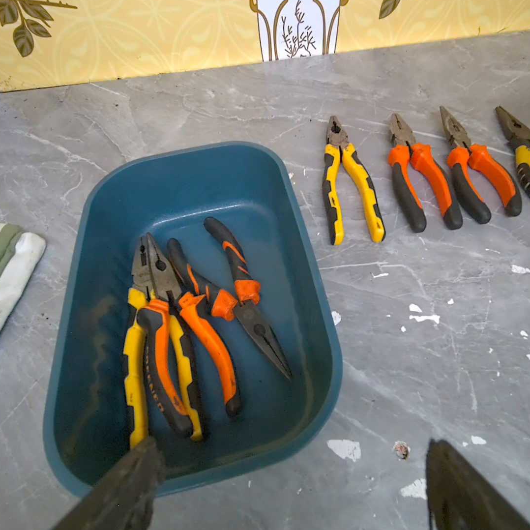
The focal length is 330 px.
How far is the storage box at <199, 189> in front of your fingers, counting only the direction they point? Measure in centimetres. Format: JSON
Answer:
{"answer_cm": 25.1}
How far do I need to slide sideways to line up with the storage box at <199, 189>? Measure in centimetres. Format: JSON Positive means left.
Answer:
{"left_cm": 8.3}
